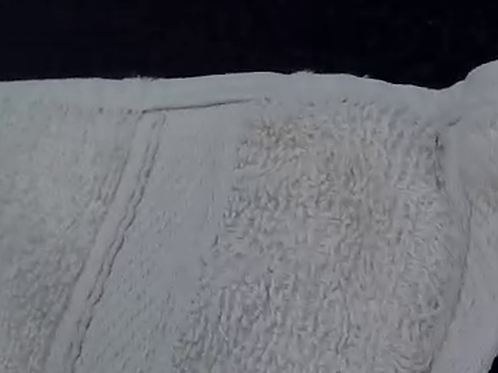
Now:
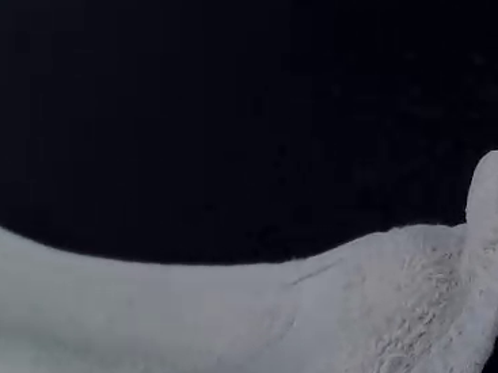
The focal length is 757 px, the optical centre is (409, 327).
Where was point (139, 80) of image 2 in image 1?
out of view
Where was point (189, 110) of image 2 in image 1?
out of view
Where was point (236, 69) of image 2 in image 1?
out of view
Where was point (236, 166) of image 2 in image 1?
out of view
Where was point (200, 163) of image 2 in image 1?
out of view
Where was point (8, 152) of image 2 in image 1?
out of view
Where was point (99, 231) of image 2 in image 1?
out of view
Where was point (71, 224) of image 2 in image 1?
out of view
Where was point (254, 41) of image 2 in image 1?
out of view
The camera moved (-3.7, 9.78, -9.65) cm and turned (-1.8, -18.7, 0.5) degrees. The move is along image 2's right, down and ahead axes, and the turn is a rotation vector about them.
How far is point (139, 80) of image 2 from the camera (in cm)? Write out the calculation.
Match in image 1: out of view, so can't triangulate
Depth ≈ 33.6 cm
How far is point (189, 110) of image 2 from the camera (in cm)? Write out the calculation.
Match in image 1: out of view, so can't triangulate
Depth ≈ 30.5 cm
